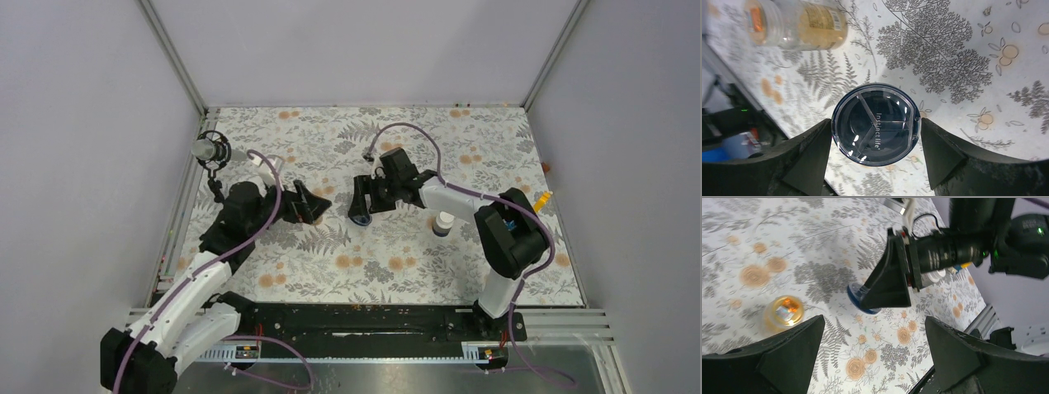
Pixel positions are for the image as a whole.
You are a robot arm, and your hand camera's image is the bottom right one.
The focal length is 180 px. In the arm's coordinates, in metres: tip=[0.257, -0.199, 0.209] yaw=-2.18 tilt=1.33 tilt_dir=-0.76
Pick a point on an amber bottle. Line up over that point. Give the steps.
Amber bottle: at (784, 315)
Where the gripper would land: (811, 347)
Gap right in the image ≈ -0.060 m
Gap up in the image ≈ 0.021 m
Image right, in the arm's axes = (cos(yaw), sin(yaw)) = (cos(-2.18), sin(-2.18)) = (-0.572, -0.820)
Image up, in the arm's axes = (-sin(yaw), cos(yaw)) = (0.820, -0.572)
Move = gap right * image right + gap up * image up = -0.060 * (-0.572, -0.820) + 0.021 * (0.820, -0.572) = (0.052, 0.037) m
Goal = tip + move = (0.257, -0.199) + (0.052, 0.037) = (0.309, -0.162) m
Distance to move = sqrt(0.052^2 + 0.037^2) = 0.064 m
Lined up before the move (within 0.02 m)? 0.064 >= 0.02, so no
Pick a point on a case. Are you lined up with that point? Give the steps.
Case: at (853, 296)
Where the gripper would land: (811, 347)
Gap right in the image ≈ 0.036 m
Gap up in the image ≈ 0.076 m
Image right, in the arm's axes = (cos(yaw), sin(yaw)) = (cos(-2.18), sin(-2.18)) = (-0.572, -0.820)
Image up, in the arm's axes = (-sin(yaw), cos(yaw)) = (0.820, -0.572)
Move = gap right * image right + gap up * image up = 0.036 * (-0.572, -0.820) + 0.076 * (0.820, -0.572) = (0.042, -0.073) m
Goal = tip + move = (0.257, -0.199) + (0.042, -0.073) = (0.299, -0.272) m
Distance to move = sqrt(0.042^2 + (-0.073)^2) = 0.084 m
Lined up (within 0.02 m)? 0.084 >= 0.02, so no
